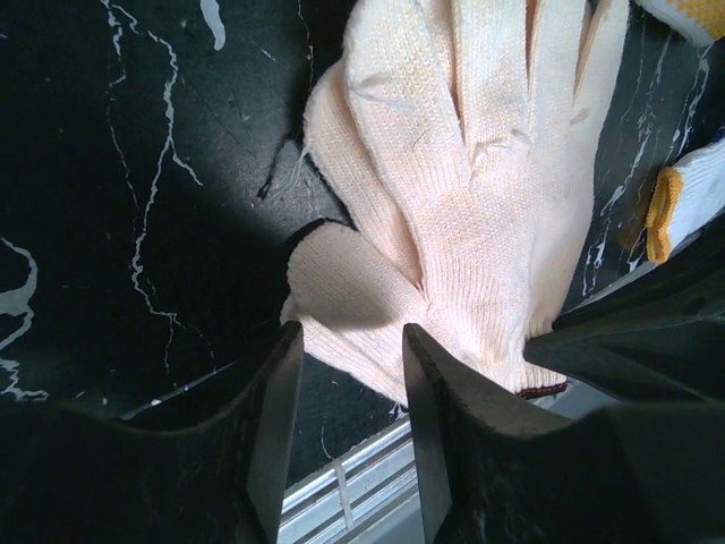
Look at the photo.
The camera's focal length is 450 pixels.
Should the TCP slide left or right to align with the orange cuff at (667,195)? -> Going by the photo, right.
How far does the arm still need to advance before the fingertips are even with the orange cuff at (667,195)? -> About 133 mm.
